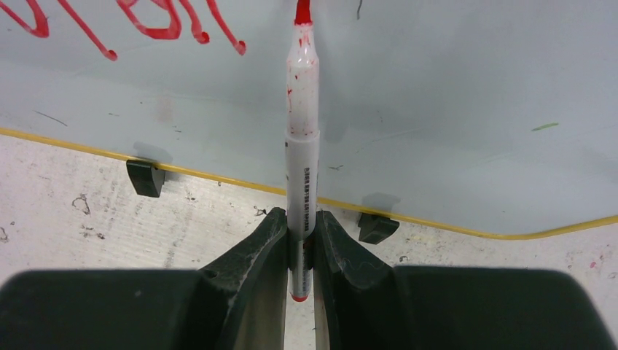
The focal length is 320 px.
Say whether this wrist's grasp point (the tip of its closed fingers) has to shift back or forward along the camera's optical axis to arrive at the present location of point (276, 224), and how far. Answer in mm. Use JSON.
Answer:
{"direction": "back", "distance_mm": 35}

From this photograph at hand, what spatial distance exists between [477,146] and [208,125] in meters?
0.104

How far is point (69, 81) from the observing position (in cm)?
11.4

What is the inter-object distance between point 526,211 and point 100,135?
213 mm

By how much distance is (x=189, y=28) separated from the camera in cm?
8.4

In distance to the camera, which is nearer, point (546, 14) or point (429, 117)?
point (546, 14)

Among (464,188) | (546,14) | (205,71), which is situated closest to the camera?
(546,14)

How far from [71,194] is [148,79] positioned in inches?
5.86

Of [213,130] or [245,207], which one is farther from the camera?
[245,207]

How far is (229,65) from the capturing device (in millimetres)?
95

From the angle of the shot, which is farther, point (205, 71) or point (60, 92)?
point (60, 92)

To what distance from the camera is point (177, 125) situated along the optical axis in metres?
0.133

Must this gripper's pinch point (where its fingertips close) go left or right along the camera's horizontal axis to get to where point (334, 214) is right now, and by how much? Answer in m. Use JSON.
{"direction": "right", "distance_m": 0.022}

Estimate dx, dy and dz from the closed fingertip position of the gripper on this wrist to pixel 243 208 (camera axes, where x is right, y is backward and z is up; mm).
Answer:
(-40, -65, -5)

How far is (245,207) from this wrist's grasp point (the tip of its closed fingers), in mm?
76

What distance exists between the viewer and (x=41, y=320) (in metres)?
0.029

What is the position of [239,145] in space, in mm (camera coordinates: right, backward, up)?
(-30, -142, 13)

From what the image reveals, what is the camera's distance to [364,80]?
9.3cm

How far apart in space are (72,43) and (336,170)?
10.8cm

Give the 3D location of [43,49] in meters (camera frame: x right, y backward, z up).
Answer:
(-0.084, -0.100, 0.040)

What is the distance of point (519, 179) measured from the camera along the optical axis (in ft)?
0.423

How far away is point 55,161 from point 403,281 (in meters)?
0.240

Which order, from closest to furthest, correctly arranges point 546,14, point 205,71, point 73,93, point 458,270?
point 458,270, point 546,14, point 205,71, point 73,93

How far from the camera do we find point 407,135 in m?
0.115

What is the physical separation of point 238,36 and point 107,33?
0.039 meters

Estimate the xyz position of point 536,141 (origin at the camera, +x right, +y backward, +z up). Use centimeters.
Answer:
(7.7, -10.5, 1.1)

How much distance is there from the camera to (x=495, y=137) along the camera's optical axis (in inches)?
4.19
